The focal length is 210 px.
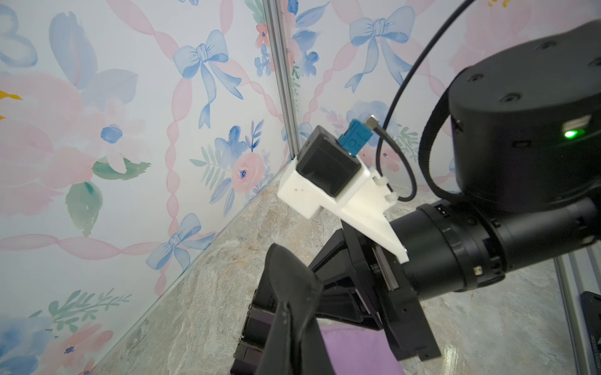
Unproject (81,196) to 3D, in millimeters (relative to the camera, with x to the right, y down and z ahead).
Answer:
(-359, 9, 351)

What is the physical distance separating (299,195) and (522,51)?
13.4 cm

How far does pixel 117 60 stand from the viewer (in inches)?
13.68

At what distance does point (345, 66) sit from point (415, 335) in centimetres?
60.7

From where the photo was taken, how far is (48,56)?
288mm

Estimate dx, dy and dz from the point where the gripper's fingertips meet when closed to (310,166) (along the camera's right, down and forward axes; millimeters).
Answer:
(8, -64, 25)

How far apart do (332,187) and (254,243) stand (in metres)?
0.48

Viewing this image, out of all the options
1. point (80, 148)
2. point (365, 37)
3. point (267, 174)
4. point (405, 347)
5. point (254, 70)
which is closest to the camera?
point (405, 347)

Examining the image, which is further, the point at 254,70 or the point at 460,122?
the point at 254,70

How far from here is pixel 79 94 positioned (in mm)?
321

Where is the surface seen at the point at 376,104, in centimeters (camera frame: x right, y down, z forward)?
(22.6, -22.8, 59.3)

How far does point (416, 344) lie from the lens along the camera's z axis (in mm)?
127

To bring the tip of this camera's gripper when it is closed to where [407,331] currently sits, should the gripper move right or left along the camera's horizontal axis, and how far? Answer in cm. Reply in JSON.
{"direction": "right", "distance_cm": 6.6}

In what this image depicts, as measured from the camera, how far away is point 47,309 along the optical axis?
13.74 inches

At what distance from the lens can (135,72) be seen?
0.37 metres

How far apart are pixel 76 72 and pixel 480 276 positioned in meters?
0.53

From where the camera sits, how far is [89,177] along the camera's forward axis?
1.160 feet

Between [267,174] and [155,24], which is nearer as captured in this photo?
[155,24]

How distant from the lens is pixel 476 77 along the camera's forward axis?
4.38 inches

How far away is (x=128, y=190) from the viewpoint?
0.41 metres

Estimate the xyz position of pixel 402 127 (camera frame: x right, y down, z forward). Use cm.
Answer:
(29.9, -16.6, 58.9)

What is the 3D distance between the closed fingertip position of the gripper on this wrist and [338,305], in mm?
97

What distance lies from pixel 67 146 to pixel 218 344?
408 mm

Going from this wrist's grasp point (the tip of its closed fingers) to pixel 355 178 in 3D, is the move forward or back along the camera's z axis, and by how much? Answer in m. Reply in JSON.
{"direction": "forward", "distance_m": 0.027}

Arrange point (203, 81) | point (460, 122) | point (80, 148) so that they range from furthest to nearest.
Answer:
point (203, 81), point (80, 148), point (460, 122)

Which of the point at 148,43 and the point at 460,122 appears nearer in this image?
the point at 460,122

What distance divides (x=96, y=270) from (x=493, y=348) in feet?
2.32
